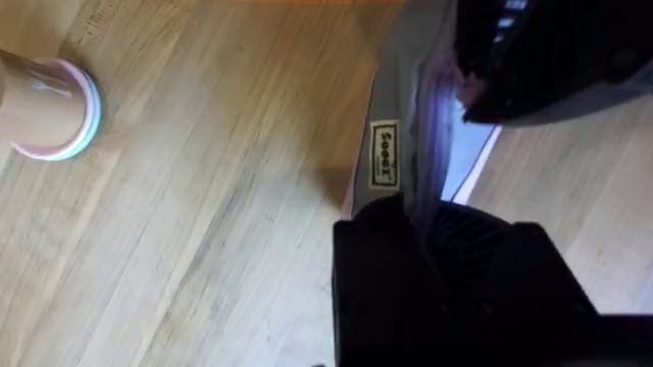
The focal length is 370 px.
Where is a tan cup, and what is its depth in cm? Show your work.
Pixel: (46, 107)
Edge pixels: (42, 65), (42, 146)
Span in the image = 146 − 65 = 81 px
True span ≈ 5.7 cm
Depth = focal length × true span ÷ span in the image = 370 × 5.7 ÷ 81 = 26.0 cm
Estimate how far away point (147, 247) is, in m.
0.288
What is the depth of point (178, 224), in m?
0.285
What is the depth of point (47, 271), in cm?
30.0
